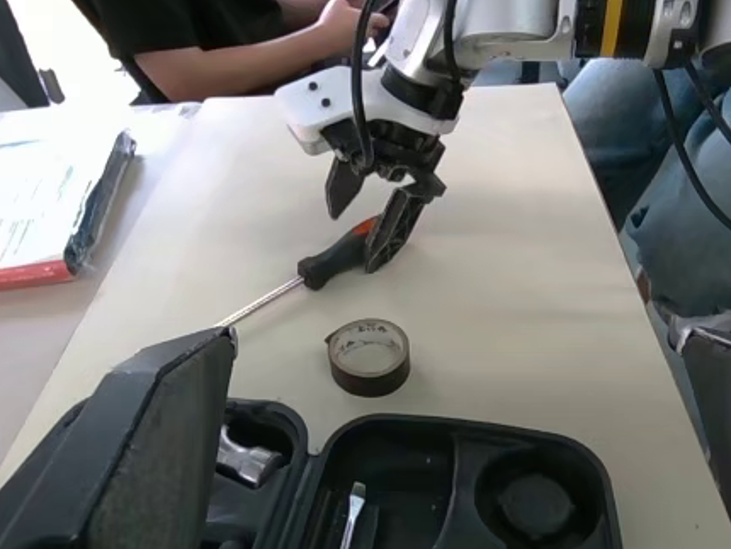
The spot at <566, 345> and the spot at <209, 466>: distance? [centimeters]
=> 33
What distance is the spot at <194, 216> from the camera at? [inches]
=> 21
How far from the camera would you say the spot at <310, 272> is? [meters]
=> 0.44
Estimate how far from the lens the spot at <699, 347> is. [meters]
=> 0.10
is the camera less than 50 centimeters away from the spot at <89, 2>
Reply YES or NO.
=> NO
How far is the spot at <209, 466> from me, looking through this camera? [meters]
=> 0.09
